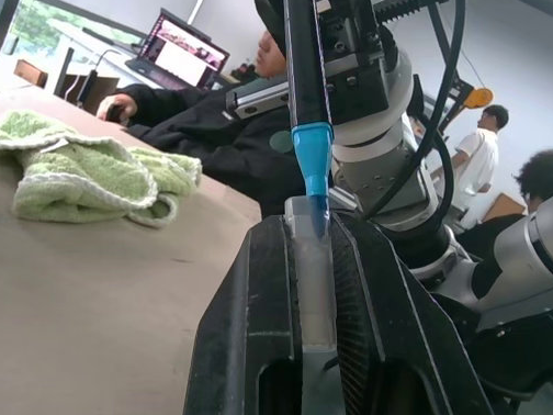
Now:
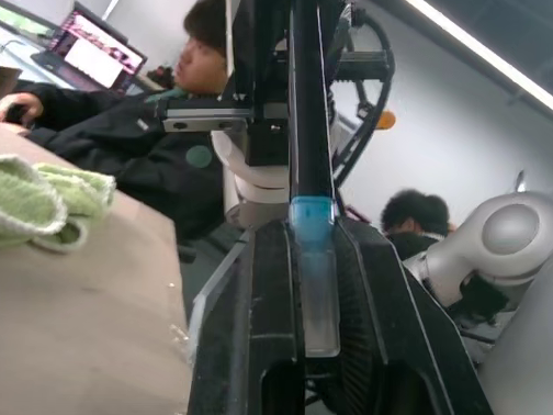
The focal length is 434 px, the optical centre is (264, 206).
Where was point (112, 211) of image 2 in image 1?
[200, 192]
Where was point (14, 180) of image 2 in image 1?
[110, 160]
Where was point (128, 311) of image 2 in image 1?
[217, 281]
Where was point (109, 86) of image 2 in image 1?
[195, 84]
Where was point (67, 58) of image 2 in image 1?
[157, 62]
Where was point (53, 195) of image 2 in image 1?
[144, 173]
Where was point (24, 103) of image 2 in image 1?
[121, 103]
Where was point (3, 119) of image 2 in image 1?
[105, 118]
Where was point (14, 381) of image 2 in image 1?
[114, 333]
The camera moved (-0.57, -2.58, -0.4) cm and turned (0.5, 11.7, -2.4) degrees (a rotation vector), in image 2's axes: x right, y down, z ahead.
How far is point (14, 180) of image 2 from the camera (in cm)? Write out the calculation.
Same point in image 1: (110, 160)
Lens distortion: small
With the camera's turn undone = (110, 160) rotated by (-0.5, -11.7, 2.4) degrees = (3, 150)
Disparity in y = 150 − 180 = -30 px
Pixels from centre = 150 − 206 = -56 px
Depth = (focal length × move down − pixels from centre × move ahead) ÷ disparity = (434 × (-2.58) − (-56) × (-0.4)) ÷ (-30) = (-1119.72 − 22.4) ÷ (-30) = -1142.12 ÷ (-30) = 38.1 cm
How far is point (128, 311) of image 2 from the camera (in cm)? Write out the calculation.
Same point in image 1: (217, 281)
Lens distortion: small
With the camera's turn undone = (217, 281) rotated by (-0.5, -11.7, 2.4) degrees = (120, 284)
Disparity in y = 284 − 311 = -27 px
Pixels from centre = 284 − 206 = 78 px
Depth = (focal length × move down − pixels from centre × move ahead) ÷ disparity = (434 × (-2.58) − 78 × (-0.4)) ÷ (-27) = (-1119.72 − (-31.2)) ÷ (-27) = -1088.52 ÷ (-27) = 40.3 cm
